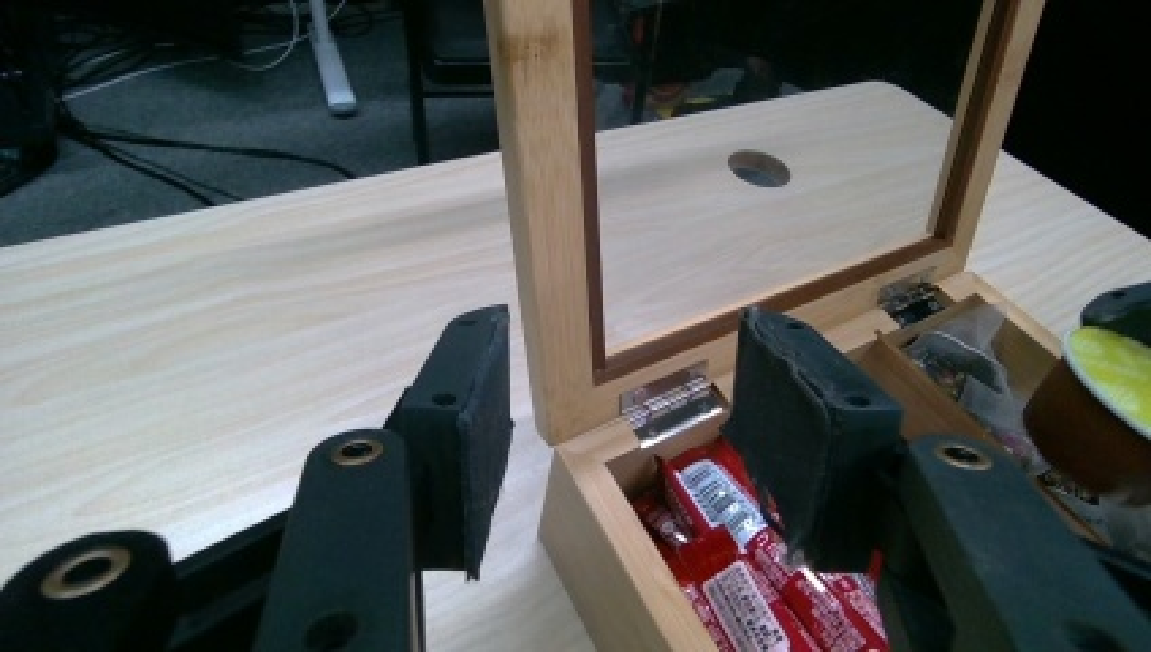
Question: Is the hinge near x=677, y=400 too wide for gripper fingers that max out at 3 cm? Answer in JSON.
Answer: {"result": false}

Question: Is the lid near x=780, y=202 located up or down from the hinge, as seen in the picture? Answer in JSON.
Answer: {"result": "up"}

